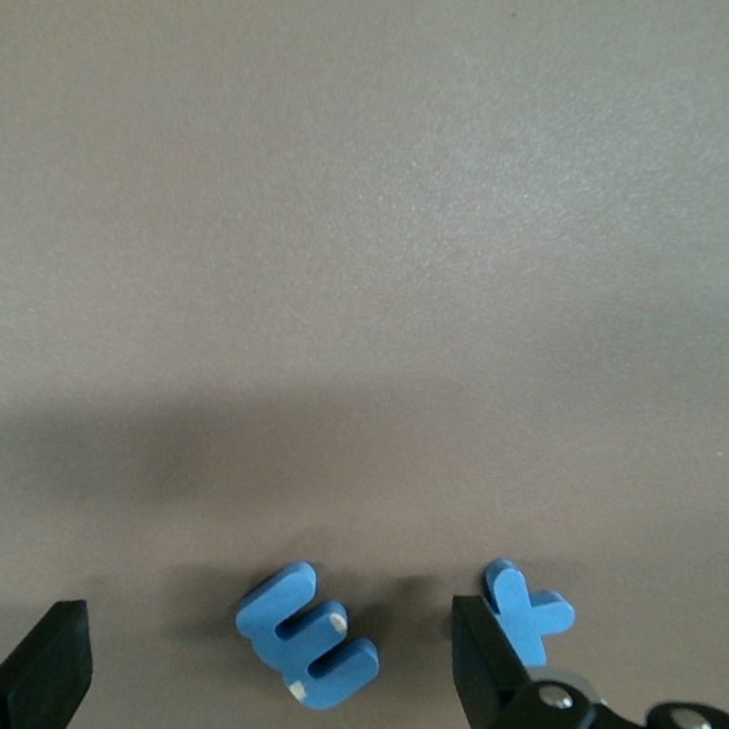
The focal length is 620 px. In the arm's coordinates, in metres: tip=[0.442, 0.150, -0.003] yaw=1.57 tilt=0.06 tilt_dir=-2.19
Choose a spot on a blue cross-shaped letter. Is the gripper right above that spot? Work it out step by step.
Blue cross-shaped letter: at (528, 614)
Where the gripper would land: (270, 610)
Gap right in the picture ~ 0.068 m
Gap up in the picture ~ -0.001 m
Picture right, in the arm's axes = (cos(yaw), sin(yaw)) = (cos(1.57), sin(1.57)) = (0.001, 1.000)
Picture up, in the arm's axes = (-sin(yaw), cos(yaw)) = (-1.000, 0.001)
Move = gap right * picture right + gap up * picture up = 0.068 * (0.001, 1.000) + (-0.001) * (-1.000, 0.001) = (0.001, 0.068) m
Target = tip + move = (0.442, 0.150) + (0.001, 0.068) = (0.443, 0.218) m
Distance to move = sqrt(0.001**2 + 0.068**2) = 0.068 m
Lined up (within 0.02 m)? 0.068 >= 0.02, so no
